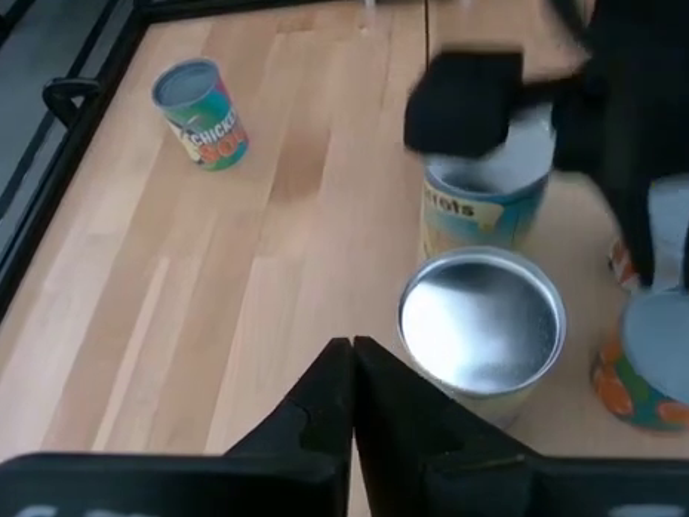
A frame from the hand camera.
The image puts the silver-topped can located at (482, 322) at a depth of 8.0 in.
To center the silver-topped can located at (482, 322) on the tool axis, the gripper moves 2.6 in right and 1.4 in down.
